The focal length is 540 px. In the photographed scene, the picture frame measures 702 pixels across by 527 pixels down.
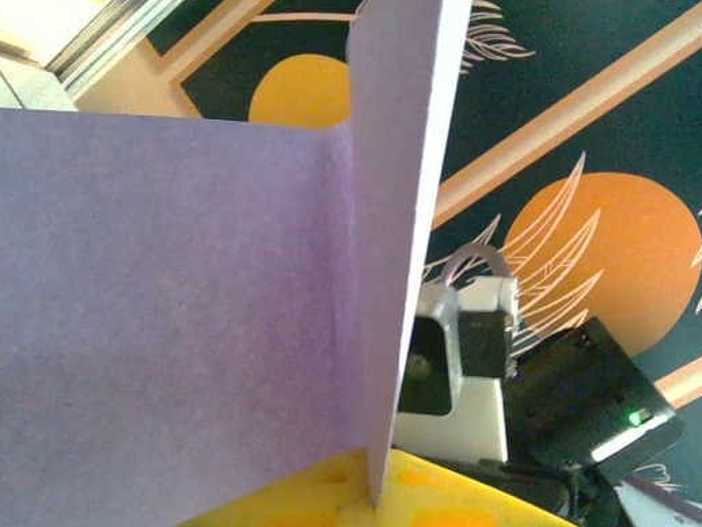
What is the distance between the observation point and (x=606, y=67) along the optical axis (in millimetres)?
619

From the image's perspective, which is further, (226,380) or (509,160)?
(509,160)

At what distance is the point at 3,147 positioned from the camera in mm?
141

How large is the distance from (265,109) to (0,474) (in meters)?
0.638

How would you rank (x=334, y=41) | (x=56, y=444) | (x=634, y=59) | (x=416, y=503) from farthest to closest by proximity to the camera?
(x=334, y=41) → (x=634, y=59) → (x=56, y=444) → (x=416, y=503)

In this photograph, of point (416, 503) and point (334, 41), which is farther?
point (334, 41)

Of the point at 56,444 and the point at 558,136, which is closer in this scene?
the point at 56,444

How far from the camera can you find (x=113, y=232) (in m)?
0.145

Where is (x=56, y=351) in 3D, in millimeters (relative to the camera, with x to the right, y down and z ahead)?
(-75, 22, 136)

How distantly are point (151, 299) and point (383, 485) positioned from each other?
93 millimetres

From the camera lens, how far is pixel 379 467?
0.078m

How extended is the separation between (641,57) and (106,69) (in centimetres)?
67.7

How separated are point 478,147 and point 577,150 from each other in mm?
116

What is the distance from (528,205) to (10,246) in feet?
1.970

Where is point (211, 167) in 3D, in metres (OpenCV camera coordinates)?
(-0.039, -0.027, 0.153)

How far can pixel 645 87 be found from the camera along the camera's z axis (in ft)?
2.014

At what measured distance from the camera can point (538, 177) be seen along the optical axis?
0.646 meters

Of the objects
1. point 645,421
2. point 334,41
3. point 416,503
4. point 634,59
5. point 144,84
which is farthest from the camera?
point 144,84

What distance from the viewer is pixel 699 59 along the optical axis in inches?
23.64

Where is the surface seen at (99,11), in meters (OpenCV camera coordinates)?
(-0.321, -0.322, 0.696)

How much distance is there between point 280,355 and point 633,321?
0.618m

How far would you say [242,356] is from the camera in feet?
0.482

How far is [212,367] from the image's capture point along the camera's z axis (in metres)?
0.144
